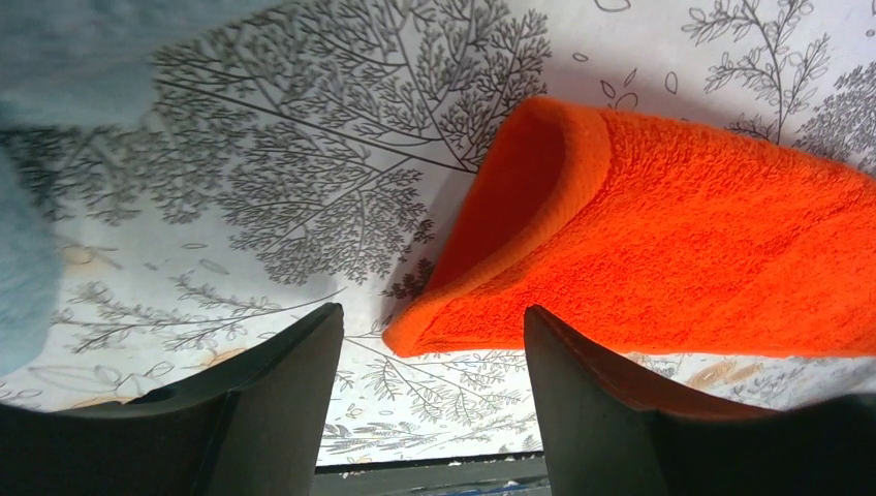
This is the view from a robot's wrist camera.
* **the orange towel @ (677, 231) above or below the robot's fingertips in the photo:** above
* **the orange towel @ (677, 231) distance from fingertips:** 9.7 centimetres
